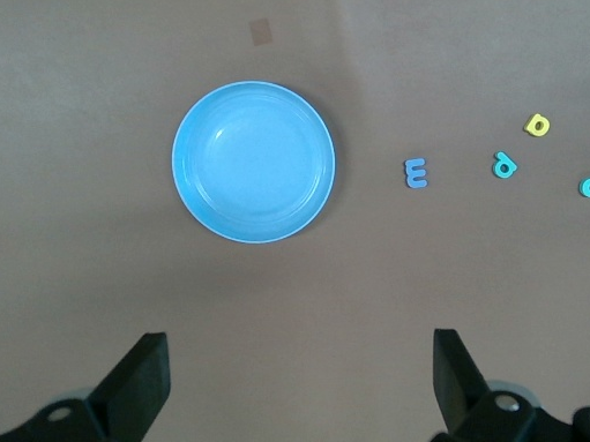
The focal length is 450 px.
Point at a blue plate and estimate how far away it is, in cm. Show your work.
Pixel: (255, 160)
Endpoints: (172, 162), (335, 162)
Size in the image = 335 - 172 = 163 px
Actual size ≈ 19.7 cm
Distance = focal length × actual size / size in the image = 450 × 19.7 / 163 = 54.4 cm
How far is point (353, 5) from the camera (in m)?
0.54
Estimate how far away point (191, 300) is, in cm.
58.9
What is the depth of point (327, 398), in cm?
61.0
